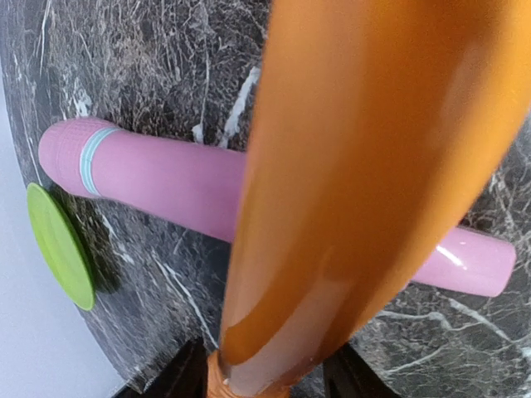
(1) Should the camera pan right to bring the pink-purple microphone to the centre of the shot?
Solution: no
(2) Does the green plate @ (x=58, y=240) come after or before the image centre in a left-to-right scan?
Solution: before
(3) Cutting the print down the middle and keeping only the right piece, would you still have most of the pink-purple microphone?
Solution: no
